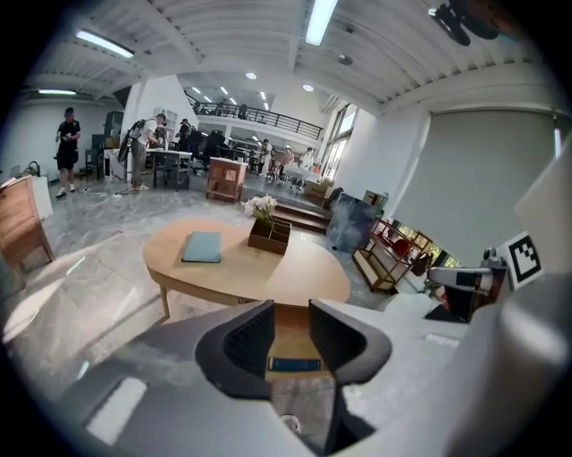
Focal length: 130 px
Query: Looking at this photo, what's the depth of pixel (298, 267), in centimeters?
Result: 62.0 cm
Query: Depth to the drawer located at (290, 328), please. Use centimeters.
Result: 45.8 cm
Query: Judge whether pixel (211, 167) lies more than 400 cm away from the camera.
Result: Nope
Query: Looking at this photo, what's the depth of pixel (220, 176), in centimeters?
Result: 210.5 cm
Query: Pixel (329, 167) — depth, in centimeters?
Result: 408.9 cm
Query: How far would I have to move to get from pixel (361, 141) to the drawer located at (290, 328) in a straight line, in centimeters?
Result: 348.5 cm
